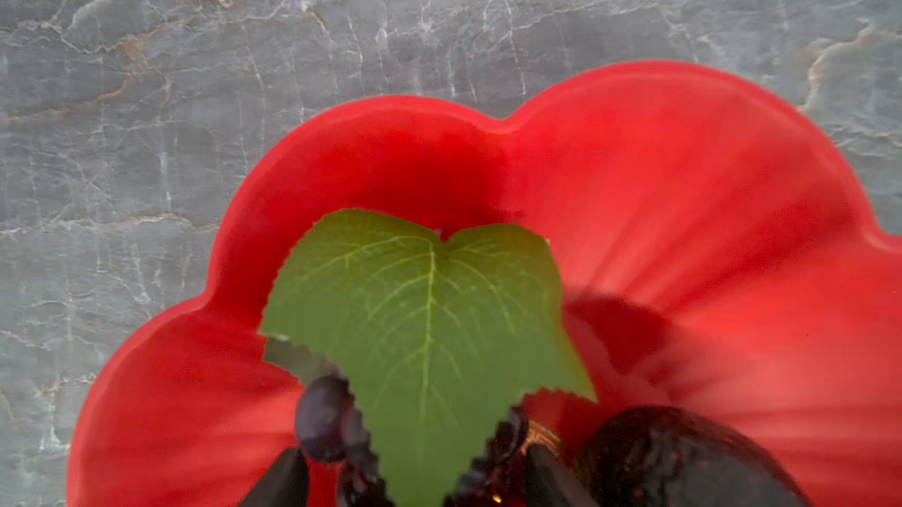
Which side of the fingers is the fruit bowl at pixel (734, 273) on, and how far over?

Right: 9cm

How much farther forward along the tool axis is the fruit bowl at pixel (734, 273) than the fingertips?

~3cm

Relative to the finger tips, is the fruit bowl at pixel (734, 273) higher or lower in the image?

Higher

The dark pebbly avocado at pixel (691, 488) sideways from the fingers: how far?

Right: 7cm

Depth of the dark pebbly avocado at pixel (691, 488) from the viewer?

~8cm

